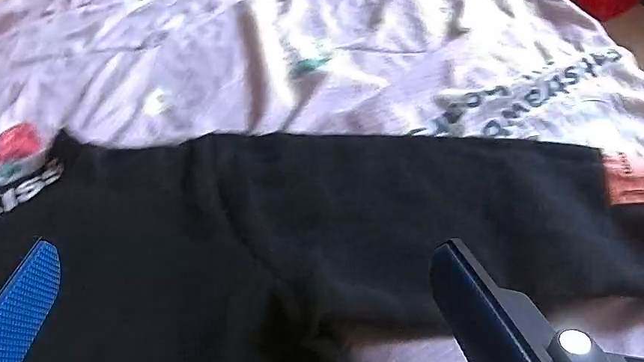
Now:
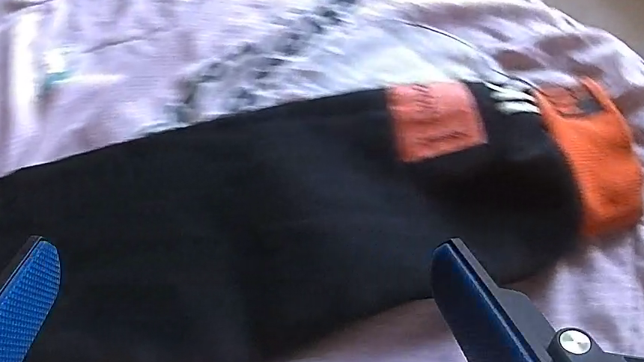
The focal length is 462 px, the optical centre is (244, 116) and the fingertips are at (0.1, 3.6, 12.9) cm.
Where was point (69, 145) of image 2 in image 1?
[336, 124]
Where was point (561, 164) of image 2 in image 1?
out of view
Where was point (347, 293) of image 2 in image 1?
[576, 282]
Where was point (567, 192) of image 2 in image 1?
out of view
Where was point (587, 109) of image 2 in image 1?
out of view
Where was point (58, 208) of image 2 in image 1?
[332, 175]
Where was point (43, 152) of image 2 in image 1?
[304, 123]
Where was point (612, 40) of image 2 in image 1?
out of view
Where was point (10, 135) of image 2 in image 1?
[262, 100]
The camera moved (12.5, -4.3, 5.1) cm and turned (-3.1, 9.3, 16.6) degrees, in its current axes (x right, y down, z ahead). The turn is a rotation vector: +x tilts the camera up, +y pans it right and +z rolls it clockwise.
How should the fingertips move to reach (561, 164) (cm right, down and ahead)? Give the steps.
Same point in image 1: out of view, so can't triangulate
Depth ≈ 16.8 cm
Right of the camera ≈ 14.0 cm
Down from the camera ≈ 2.1 cm
From the fingertips = (right, down, depth) - fingertips = (14.0, 2.1, 16.8) - (0.1, 3.6, 12.9) = (13.9, -1.5, 3.9) cm
Between the fingers? no
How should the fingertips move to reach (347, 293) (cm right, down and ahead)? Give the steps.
Same point in image 1: (576, 282)
Lens distortion: too large to triangulate
Depth ≈ 17.2 cm
Right of the camera ≈ 4.1 cm
Down from the camera ≈ 7.1 cm
From the fingertips = (right, down, depth) - fingertips = (4.1, 7.1, 17.2) - (0.1, 3.6, 12.9) = (4.0, 3.5, 4.3) cm
Between the fingers? no
